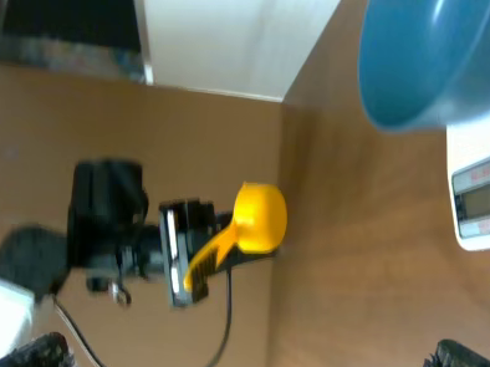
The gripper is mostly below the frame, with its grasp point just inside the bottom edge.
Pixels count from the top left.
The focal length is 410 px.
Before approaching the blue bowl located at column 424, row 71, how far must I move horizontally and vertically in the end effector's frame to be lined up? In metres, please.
0.141 metres to the right / 0.036 metres up

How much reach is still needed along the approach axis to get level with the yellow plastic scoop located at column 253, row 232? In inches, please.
9.4 inches

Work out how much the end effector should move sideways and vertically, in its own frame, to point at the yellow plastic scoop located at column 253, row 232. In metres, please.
0.003 metres to the left / 0.093 metres down

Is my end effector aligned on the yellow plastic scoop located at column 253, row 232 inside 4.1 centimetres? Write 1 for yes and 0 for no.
0

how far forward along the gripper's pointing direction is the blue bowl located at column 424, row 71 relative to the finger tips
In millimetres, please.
283 millimetres

